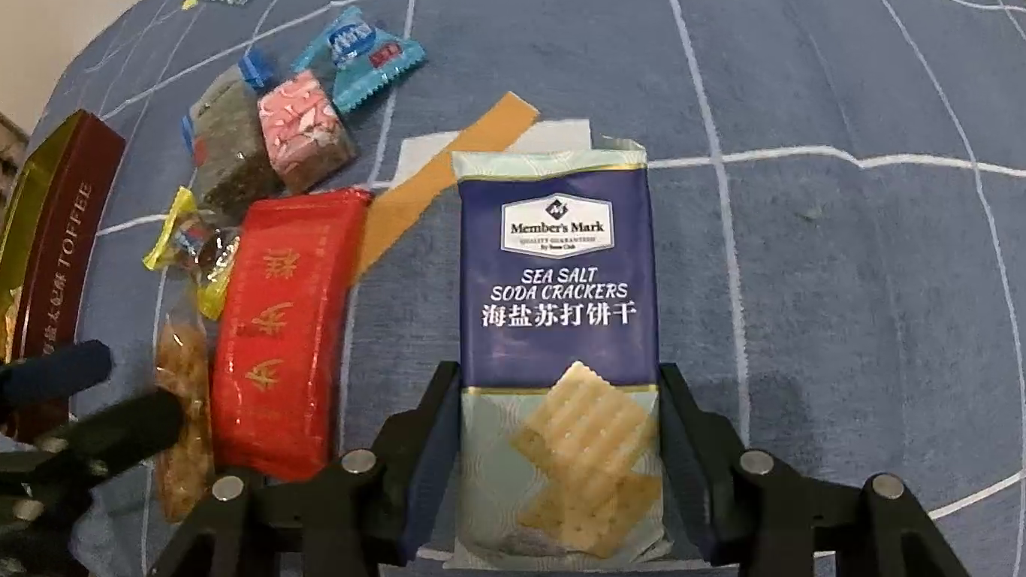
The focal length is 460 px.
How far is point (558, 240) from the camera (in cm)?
12.1
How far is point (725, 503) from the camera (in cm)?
6.8
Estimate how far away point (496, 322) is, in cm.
11.5
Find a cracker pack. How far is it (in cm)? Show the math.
Location: (558, 277)
Endpoints: (461, 361), (657, 351)
Span in the image = sqrt((657 - 461)^2 + (361 - 351)^2) = 196 px
True span ≈ 4.9 cm
Distance = focal length * true span / span in the image = 460 * 4.9 / 196 = 11.5 cm
